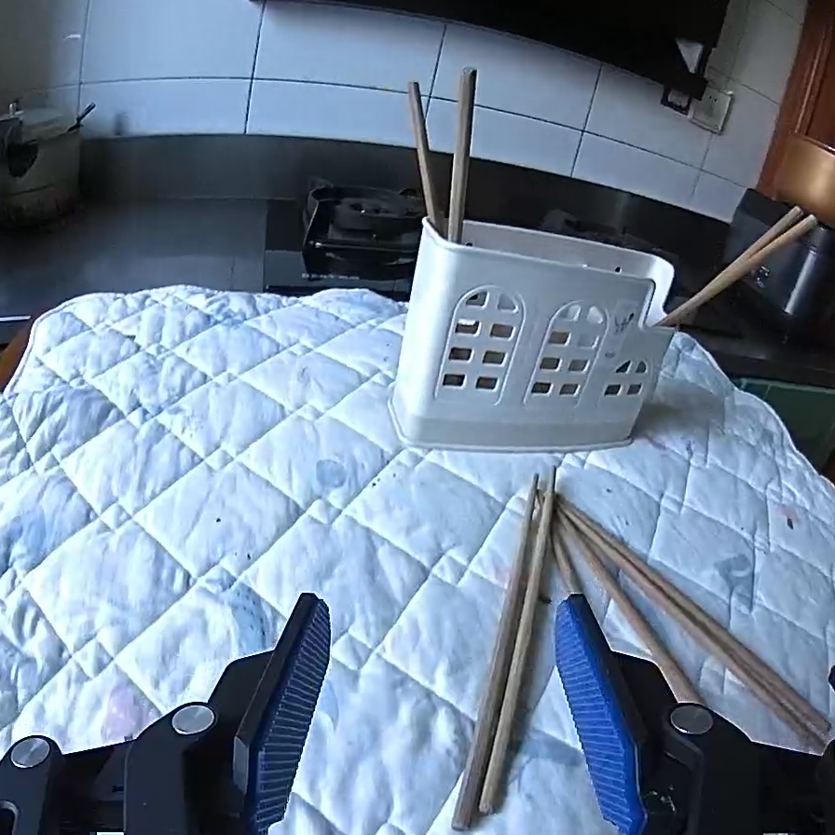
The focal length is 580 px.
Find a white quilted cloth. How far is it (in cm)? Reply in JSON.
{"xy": [184, 459], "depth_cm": 33.4}
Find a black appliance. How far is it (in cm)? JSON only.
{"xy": [816, 287], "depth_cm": 82.9}
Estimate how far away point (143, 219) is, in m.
0.76
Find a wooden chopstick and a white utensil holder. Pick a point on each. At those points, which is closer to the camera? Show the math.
Wooden chopstick: pixel (464, 816), depth ≈ 19.7 cm
White utensil holder: pixel (537, 341), depth ≈ 35.7 cm
Depths: 19.7 < 35.7
Closer: wooden chopstick
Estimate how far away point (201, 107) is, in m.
0.81
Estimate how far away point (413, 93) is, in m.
0.31
